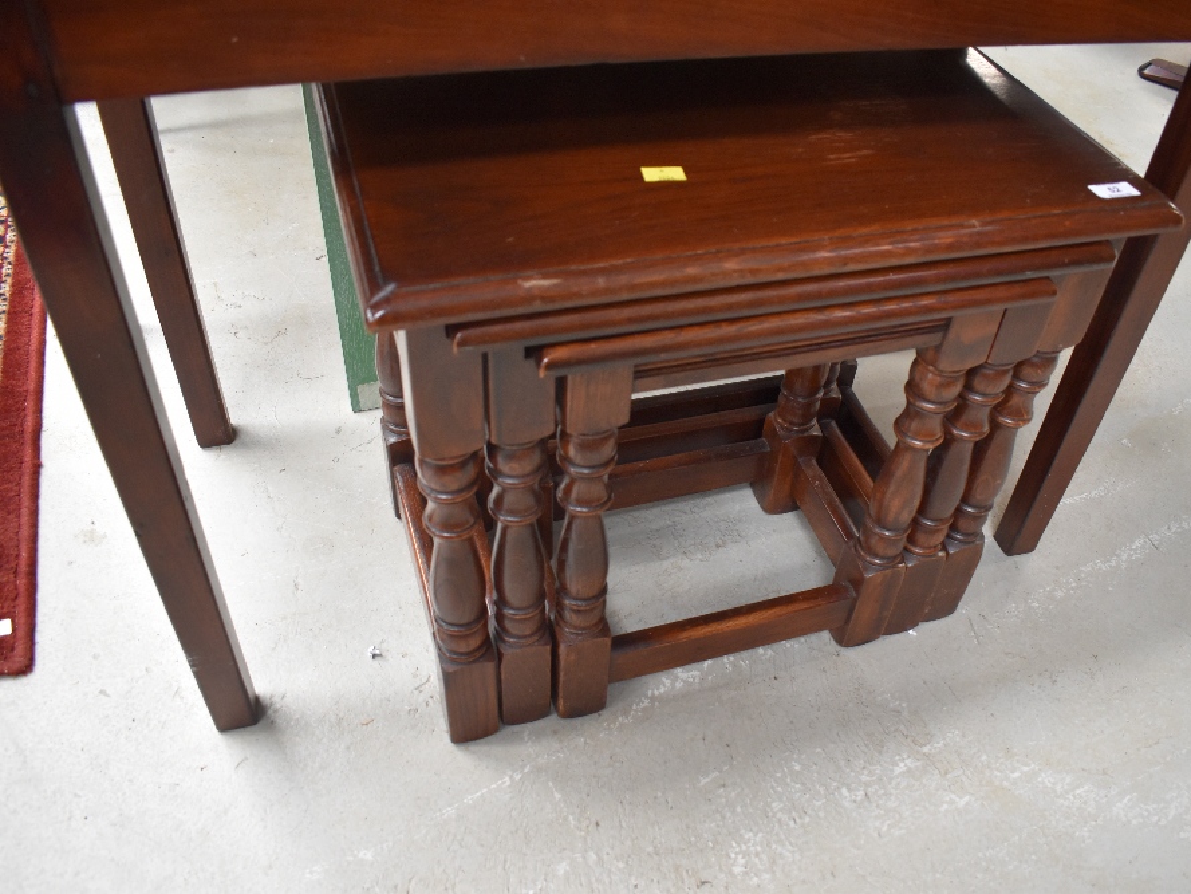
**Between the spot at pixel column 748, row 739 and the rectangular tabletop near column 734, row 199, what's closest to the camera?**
The rectangular tabletop near column 734, row 199

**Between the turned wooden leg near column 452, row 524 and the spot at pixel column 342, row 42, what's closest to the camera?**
The spot at pixel column 342, row 42

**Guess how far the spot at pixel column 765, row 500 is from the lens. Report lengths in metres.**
1.65m

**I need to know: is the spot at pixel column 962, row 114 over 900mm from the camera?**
Yes

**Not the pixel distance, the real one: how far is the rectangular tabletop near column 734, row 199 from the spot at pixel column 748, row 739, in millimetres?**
529mm

